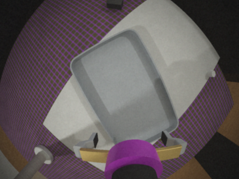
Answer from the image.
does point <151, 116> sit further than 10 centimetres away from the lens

yep

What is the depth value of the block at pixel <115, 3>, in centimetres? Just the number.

20.7

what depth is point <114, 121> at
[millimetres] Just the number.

266

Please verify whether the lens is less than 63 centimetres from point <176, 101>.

yep

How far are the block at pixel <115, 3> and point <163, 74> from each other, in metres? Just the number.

0.227

